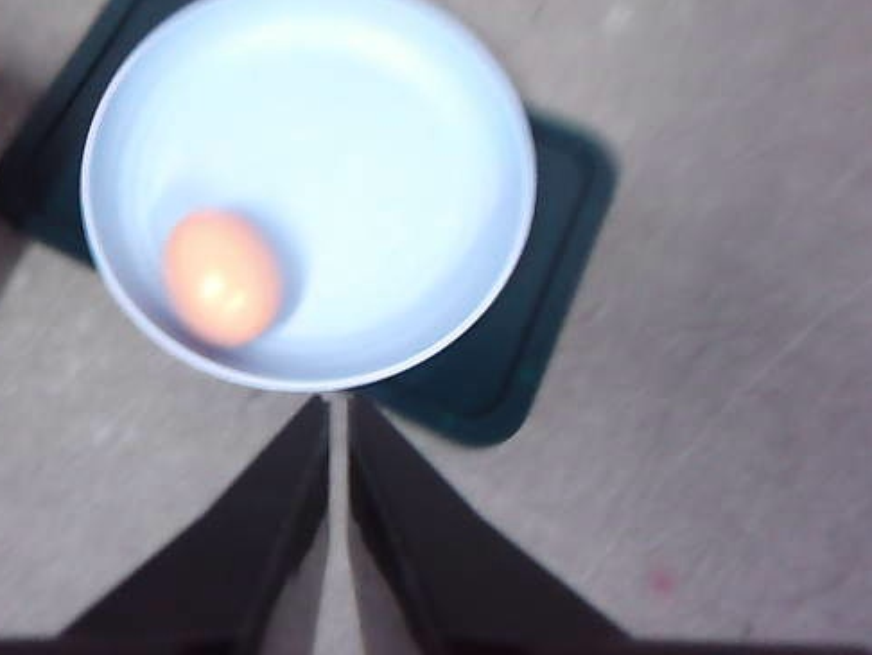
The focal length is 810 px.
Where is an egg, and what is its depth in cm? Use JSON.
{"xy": [221, 270], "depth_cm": 32.7}
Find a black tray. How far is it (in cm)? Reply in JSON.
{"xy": [472, 392], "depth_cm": 35.4}
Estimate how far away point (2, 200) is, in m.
0.377
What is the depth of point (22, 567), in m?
0.328
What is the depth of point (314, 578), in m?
0.096
